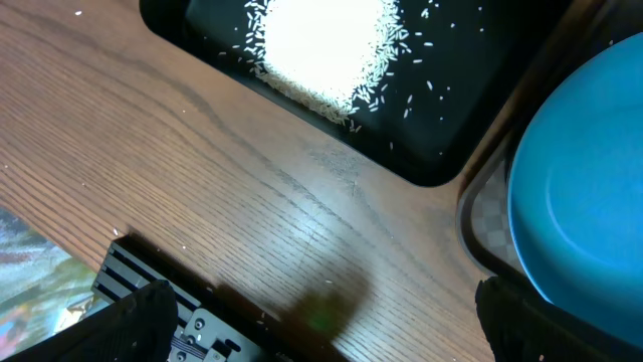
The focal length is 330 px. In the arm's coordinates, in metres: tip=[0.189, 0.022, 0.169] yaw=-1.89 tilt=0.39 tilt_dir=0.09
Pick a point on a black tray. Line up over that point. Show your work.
Black tray: at (441, 142)
Going straight down, the gripper lands at: (358, 201)
Offset right in the image ≈ 0.064 m
Offset up in the image ≈ 0.049 m
Image right, in the arm's axes = (cos(yaw), sin(yaw)) = (cos(-1.89), sin(-1.89)) = (-0.314, -0.949)
Image up, in the arm's axes = (-sin(yaw), cos(yaw)) = (0.949, -0.314)
Move = offset right * image right + offset up * image up = 0.064 * (-0.314, -0.949) + 0.049 * (0.949, -0.314) = (0.026, -0.076) m
Goal = tip + move = (0.189, 0.022) + (0.026, -0.076) = (0.215, -0.054) m
Distance to move = sqrt(0.026^2 + (-0.076)^2) = 0.080 m
Lined up already (within 0.02 m)? 0.080 >= 0.02, so no
